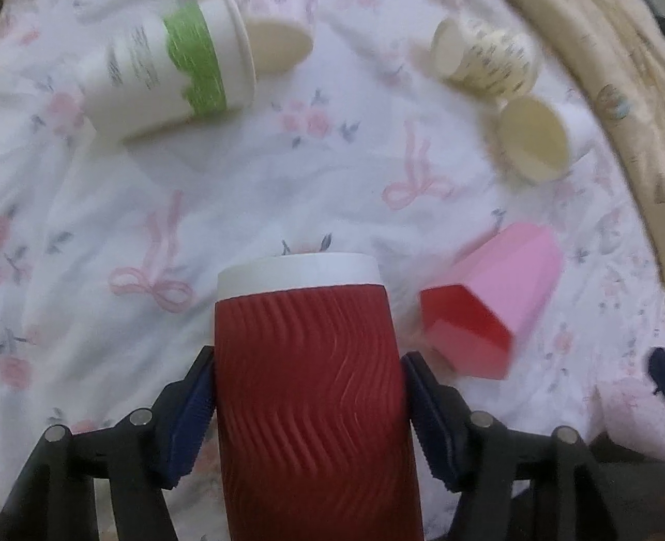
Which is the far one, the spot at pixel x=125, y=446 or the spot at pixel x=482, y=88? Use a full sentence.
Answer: Comparing the spot at pixel x=125, y=446 with the spot at pixel x=482, y=88, the object at greater depth is the spot at pixel x=482, y=88.
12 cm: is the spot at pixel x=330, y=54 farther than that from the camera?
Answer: yes
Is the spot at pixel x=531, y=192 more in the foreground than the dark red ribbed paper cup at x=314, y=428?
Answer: no
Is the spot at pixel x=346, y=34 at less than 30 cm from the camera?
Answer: yes
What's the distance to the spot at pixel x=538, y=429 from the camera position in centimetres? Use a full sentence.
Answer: The distance between the lens and the spot at pixel x=538, y=429 is 19.7 cm.
